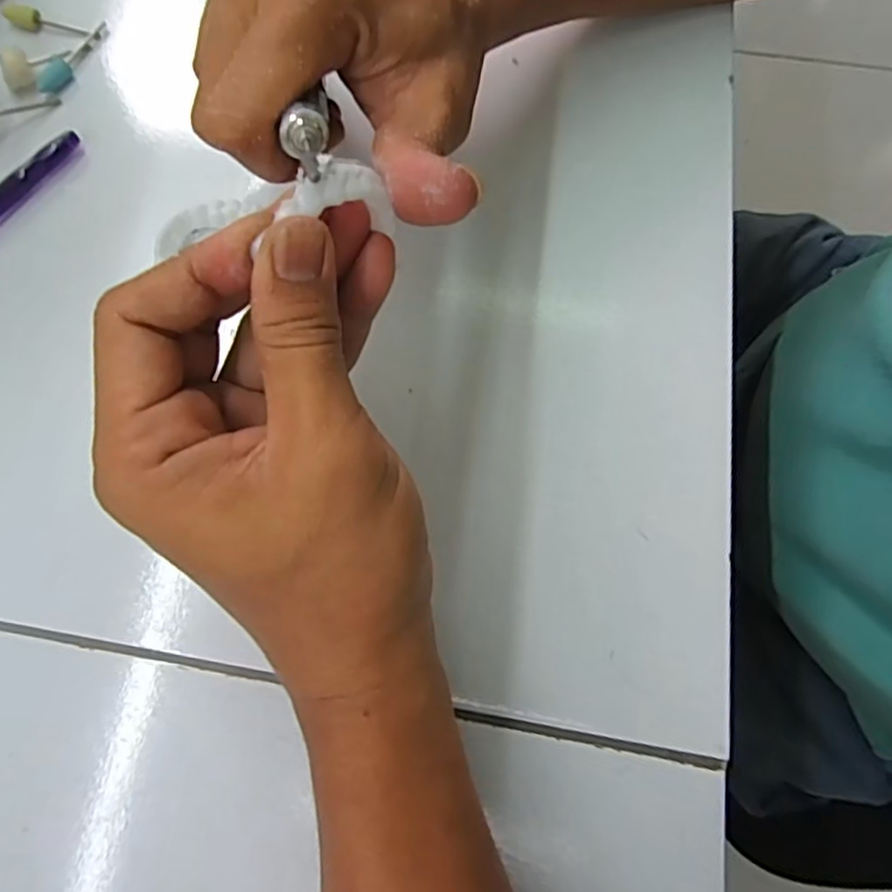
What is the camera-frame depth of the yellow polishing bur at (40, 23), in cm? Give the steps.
Edge pixels: (1, 12), (88, 36)
Physical size across the line of sight ≈ 4.6 cm
Size in pixels = √((88 − 1)² + (36 − 12)²) = 90 px
Focal length ≈ 660 px
Depth = focal length × physical size ÷ size in pixels = 660 × 4.6 ÷ 90 = 33.7 cm
